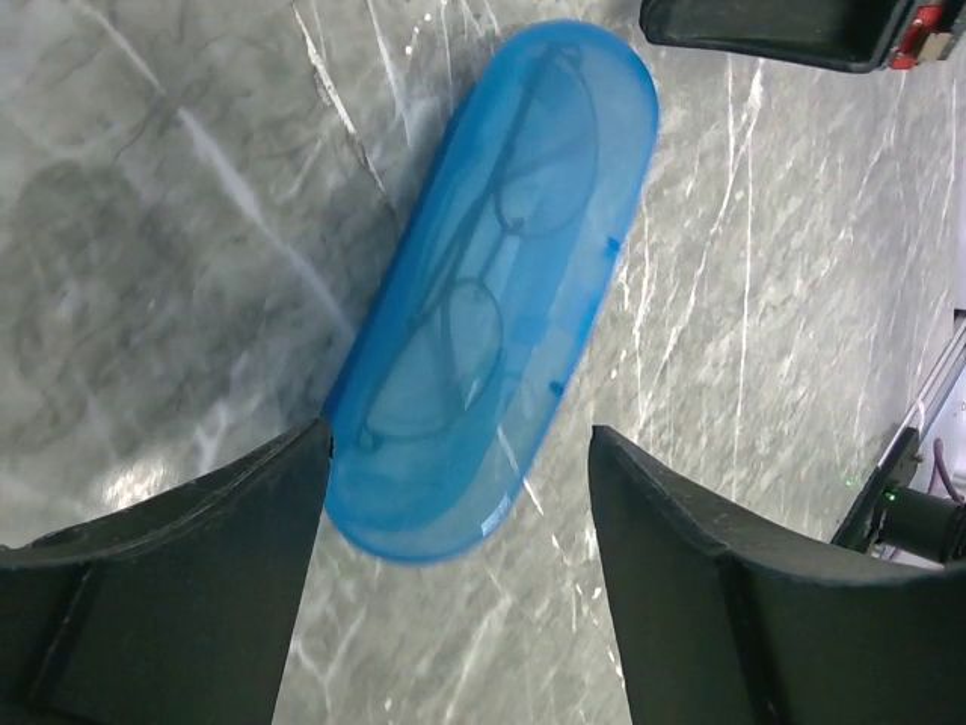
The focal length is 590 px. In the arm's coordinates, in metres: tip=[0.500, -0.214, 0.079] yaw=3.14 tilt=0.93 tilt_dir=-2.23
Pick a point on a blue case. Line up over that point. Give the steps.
Blue case: pixel (441, 407)
Spot straight below the gripper: (359, 396)
Offset right in the picture ~ 0.025 m
Offset up in the picture ~ -0.006 m
Picture right, in the arm's axes = (cos(yaw), sin(yaw)) = (cos(3.14), sin(3.14)) = (-1.000, 0.002)
Picture up, in the arm's axes = (-sin(yaw), cos(yaw)) = (-0.002, -1.000)
Move = offset right * picture right + offset up * picture up = 0.025 * (-1.000, 0.002) + (-0.006) * (-0.002, -1.000) = (-0.025, 0.006) m
Target = tip + move = (0.500, -0.214) + (-0.025, 0.006) = (0.475, -0.208) m
Length of the move = sqrt((-0.025)**2 + 0.006**2) = 0.026 m
Already lined up (within 0.02 m)? 0.026 >= 0.02, so no
